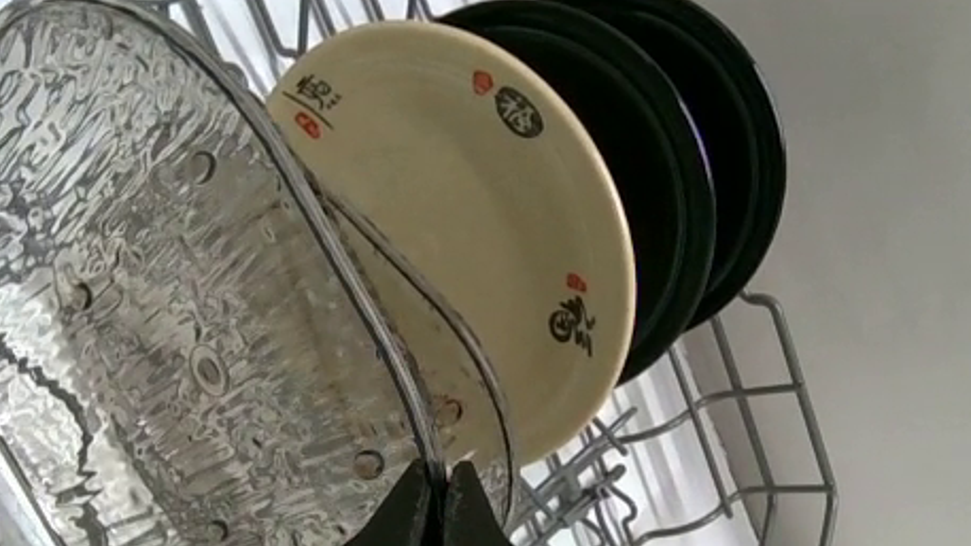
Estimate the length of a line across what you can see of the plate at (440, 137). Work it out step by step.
Actual size ≈ 13.1 cm
Edges: (359, 28), (613, 381)
Size in pixels = √((613 − 359)² + (381 − 28)²) = 435 px
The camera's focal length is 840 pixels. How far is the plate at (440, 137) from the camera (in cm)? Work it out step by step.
Distance from the camera = focal length × actual size / size in pixels = 840 × 13.1 / 435 = 25.3 cm
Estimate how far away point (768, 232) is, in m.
0.323
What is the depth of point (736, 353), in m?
0.481
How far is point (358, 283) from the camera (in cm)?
14.3
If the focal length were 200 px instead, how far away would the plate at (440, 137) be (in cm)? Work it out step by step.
Distance from the camera = focal length × actual size / size in pixels = 200 × 13.1 / 435 = 6.0 cm
